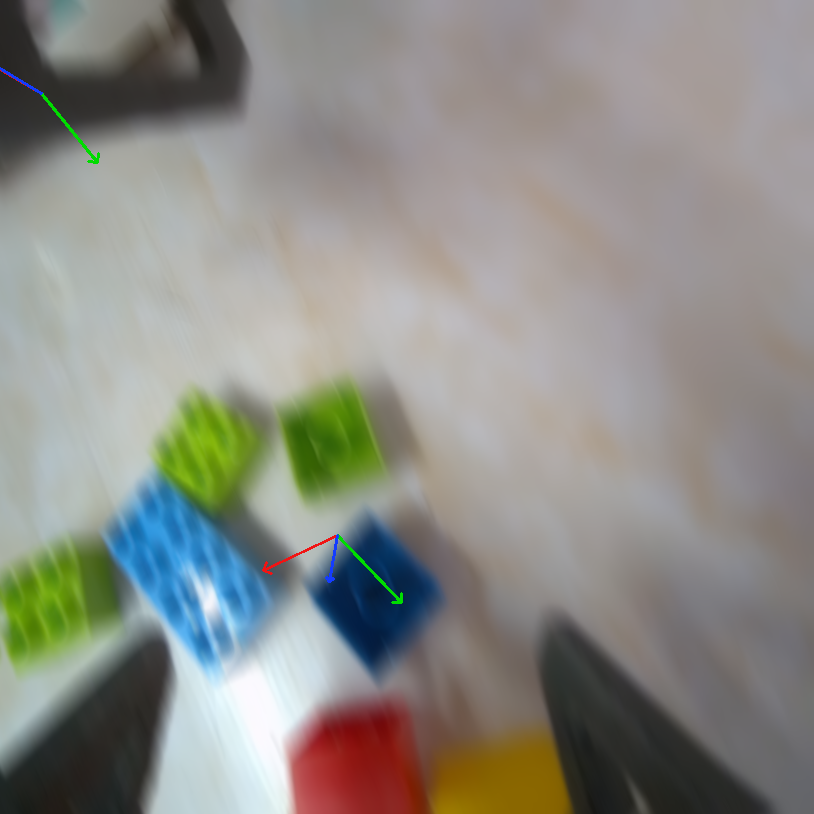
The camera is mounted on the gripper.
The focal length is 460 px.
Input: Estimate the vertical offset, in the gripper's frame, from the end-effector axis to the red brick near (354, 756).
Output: 5.0 cm down
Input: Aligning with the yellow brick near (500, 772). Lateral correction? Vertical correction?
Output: 3.9 cm right; 5.3 cm down
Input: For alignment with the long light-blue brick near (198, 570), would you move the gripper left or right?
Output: Left
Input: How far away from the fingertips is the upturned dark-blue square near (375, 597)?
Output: Roughly 5.3 cm
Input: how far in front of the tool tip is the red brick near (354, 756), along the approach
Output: Roughly 0.7 cm
